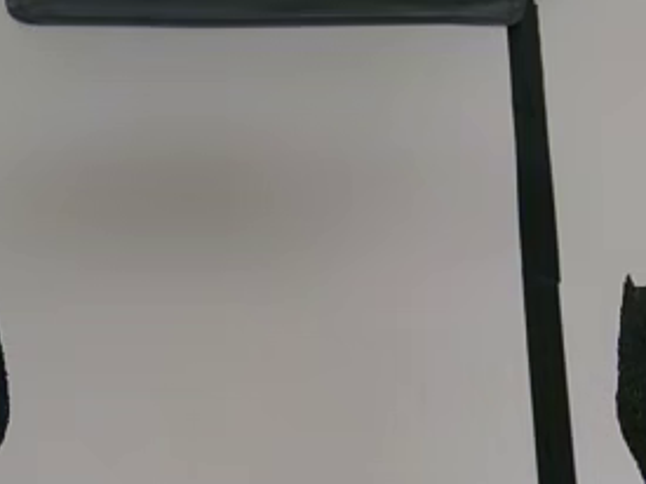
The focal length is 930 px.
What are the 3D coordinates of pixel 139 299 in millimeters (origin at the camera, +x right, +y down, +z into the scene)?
(-90, 29, 463)

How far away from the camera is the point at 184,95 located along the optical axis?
1.690 feet

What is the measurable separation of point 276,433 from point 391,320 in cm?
7.9

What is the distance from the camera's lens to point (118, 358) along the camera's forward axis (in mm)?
450

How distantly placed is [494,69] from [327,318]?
0.581 ft

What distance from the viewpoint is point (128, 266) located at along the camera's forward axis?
18.54 inches

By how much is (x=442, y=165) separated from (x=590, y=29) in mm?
130

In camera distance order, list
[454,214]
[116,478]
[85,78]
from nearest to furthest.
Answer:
[116,478]
[454,214]
[85,78]

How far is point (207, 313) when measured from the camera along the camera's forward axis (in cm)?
45.9

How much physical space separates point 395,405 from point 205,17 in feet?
0.802

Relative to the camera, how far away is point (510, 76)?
1.703 feet

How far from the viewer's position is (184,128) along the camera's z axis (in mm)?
506

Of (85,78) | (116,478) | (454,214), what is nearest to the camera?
(116,478)

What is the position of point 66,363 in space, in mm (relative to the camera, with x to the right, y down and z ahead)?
(-122, 58, 449)

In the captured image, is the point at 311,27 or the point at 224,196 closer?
the point at 224,196

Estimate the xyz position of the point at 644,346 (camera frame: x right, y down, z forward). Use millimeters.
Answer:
(37, 12, 104)

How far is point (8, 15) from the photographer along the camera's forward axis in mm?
541

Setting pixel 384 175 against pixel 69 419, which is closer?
pixel 69 419

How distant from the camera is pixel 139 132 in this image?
1.656 ft

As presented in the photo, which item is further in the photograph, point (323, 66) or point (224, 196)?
point (323, 66)

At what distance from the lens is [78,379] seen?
0.446 m

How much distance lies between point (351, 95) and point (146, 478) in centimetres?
23.0

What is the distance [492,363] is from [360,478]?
85 millimetres
